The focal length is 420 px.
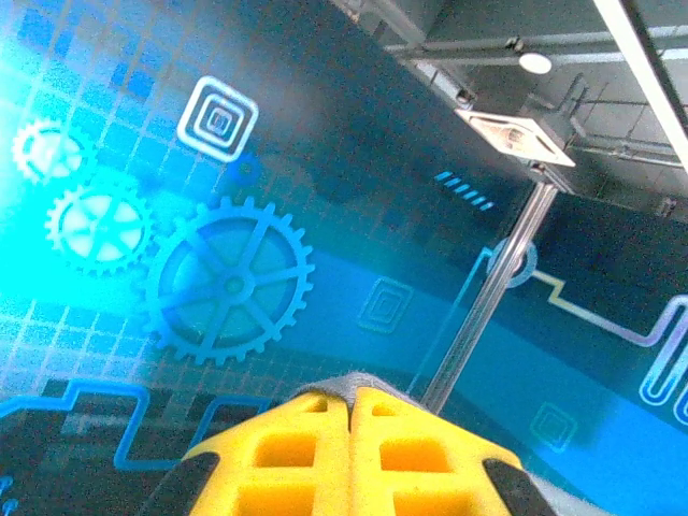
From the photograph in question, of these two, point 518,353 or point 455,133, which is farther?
point 518,353

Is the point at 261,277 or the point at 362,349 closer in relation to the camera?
the point at 261,277

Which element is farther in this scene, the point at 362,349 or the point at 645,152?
the point at 645,152

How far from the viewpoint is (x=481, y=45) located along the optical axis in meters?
3.565

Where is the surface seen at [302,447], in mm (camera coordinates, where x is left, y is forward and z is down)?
(7, 73, 33)

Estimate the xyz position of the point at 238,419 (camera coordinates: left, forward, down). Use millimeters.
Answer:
(193, 761, 297)

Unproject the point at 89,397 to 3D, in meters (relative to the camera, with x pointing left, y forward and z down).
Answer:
(0.369, 0.601, 0.203)

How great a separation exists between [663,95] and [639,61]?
0.320m

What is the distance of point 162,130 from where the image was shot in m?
0.532

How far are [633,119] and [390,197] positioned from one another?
389.8cm

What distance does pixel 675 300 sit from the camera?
0.740 meters

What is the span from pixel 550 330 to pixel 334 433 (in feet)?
3.072

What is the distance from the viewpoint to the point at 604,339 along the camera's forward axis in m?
0.804

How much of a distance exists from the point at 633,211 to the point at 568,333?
279 millimetres

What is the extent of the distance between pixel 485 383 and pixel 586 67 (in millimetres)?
3624

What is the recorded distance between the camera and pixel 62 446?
1.981ft

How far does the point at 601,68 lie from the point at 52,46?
416.9 centimetres

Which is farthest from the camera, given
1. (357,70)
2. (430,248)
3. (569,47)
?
(569,47)

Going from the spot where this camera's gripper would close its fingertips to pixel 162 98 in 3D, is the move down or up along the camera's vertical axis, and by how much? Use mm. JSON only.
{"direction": "up", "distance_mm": 232}

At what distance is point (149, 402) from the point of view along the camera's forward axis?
2.150 feet

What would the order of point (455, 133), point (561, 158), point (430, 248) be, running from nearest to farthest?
point (455, 133) → point (430, 248) → point (561, 158)

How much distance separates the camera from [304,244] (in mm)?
706

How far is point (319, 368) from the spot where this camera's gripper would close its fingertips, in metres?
0.755

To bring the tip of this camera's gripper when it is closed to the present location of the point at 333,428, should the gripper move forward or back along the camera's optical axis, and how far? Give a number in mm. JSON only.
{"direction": "back", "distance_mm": 21}

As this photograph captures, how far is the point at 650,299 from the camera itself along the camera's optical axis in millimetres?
767

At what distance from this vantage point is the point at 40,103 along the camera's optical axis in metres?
0.457

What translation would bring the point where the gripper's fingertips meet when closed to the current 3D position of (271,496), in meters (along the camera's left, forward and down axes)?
(0.012, -0.033, 0.000)
